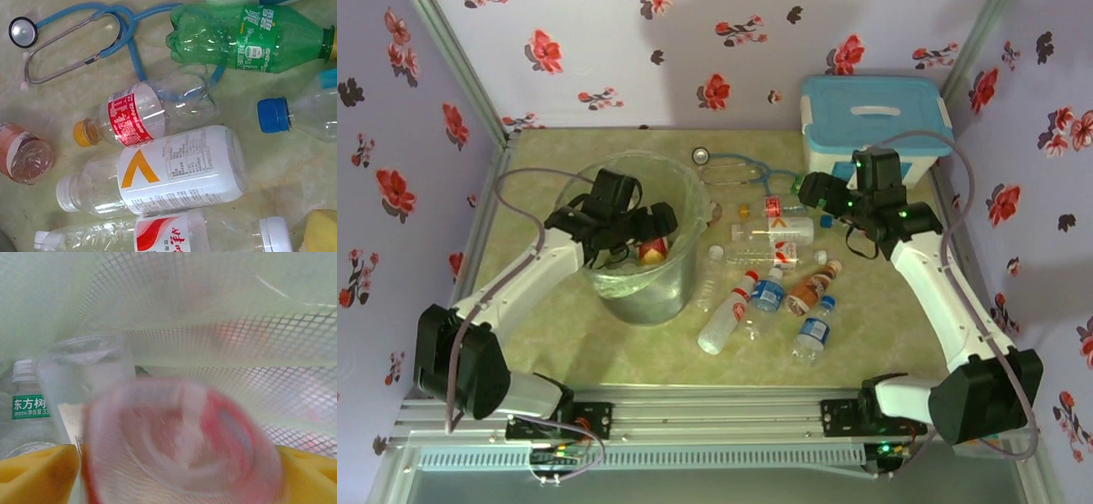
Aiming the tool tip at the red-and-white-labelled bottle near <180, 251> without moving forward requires 3 cm right and 13 cm down.
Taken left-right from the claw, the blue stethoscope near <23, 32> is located 18 cm left.
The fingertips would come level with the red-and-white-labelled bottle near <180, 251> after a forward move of 11 cm.
